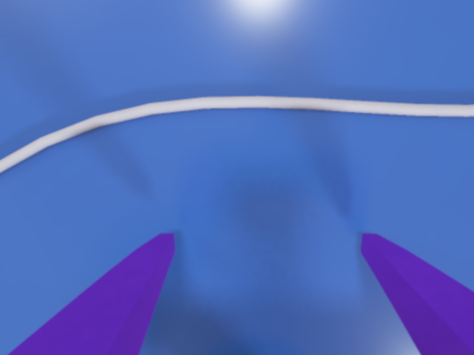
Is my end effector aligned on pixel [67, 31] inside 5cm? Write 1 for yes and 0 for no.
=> 0
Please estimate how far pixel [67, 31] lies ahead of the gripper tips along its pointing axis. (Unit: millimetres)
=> 16mm
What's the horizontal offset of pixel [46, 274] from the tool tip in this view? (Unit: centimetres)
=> left: 10.6cm
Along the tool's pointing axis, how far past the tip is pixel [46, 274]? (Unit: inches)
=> 0.6in
